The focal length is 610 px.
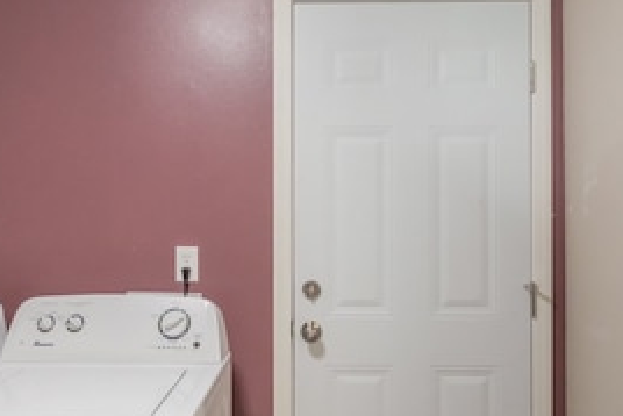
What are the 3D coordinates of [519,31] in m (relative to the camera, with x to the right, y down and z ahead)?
(0.70, -0.60, 2.03)

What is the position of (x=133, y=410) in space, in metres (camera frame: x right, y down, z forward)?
(-0.42, 0.47, 1.47)

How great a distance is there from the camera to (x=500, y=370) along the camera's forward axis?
2.08 meters

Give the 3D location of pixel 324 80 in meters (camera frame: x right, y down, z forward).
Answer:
(0.04, -0.44, 2.06)

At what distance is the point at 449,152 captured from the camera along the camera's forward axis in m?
2.05

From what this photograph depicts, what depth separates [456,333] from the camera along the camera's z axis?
2.08m

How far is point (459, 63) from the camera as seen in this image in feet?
6.69

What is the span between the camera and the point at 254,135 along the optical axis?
2070 mm

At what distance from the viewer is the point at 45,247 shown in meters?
2.12

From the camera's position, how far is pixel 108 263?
2106mm

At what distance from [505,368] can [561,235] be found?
48 cm

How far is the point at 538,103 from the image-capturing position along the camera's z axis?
2012mm

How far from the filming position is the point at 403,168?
6.75 feet

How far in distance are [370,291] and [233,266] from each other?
0.47 meters

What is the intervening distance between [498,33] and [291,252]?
102 cm

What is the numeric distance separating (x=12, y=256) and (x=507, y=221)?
66.5 inches

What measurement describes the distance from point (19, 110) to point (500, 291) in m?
1.75

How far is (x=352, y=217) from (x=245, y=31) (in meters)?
0.73
